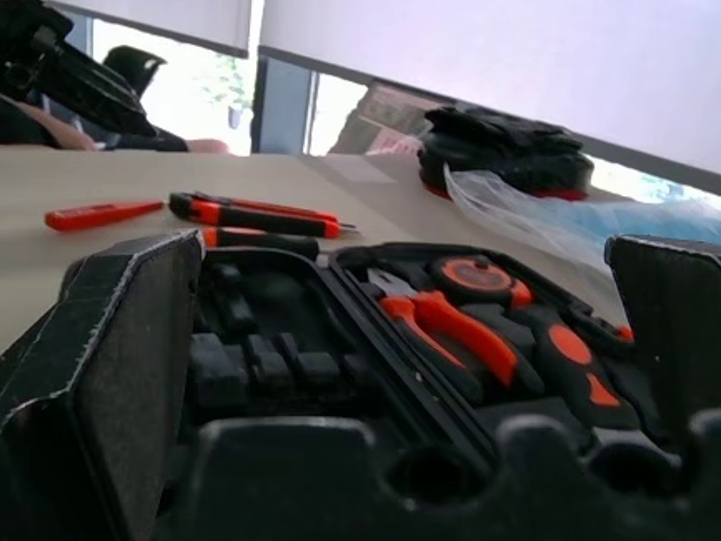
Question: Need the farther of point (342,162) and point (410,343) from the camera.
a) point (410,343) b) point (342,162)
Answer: b

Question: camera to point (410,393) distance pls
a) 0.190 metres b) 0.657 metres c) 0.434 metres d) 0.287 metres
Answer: d

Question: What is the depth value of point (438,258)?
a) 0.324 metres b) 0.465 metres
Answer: b

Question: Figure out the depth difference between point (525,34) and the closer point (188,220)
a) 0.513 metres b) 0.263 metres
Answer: a

